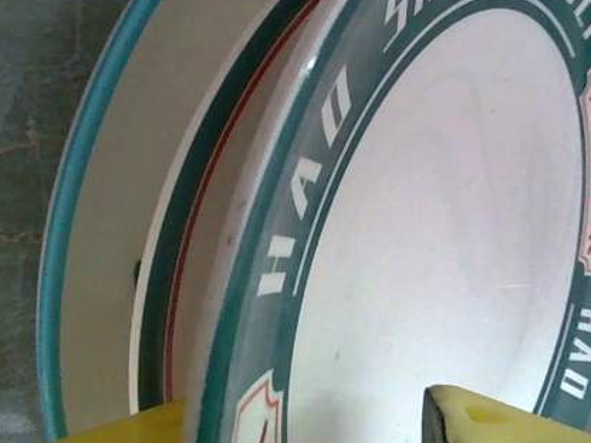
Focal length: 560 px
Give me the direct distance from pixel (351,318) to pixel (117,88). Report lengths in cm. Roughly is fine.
7 cm

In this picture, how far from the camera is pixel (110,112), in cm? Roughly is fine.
9 cm

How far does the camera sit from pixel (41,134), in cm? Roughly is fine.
9 cm

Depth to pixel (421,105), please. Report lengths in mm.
116 mm

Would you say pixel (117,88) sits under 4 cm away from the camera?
no

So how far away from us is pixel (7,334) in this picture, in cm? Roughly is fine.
10 cm

